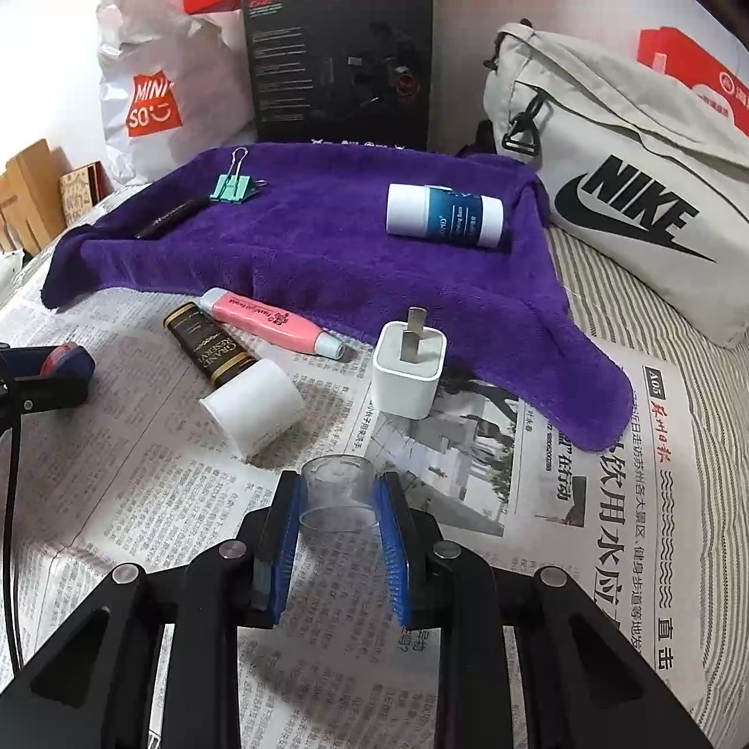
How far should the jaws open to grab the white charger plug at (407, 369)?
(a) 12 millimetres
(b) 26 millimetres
(b)

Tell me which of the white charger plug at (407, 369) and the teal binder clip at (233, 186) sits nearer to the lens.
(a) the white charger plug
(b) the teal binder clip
(a)

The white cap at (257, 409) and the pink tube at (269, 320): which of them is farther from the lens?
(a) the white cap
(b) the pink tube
(b)

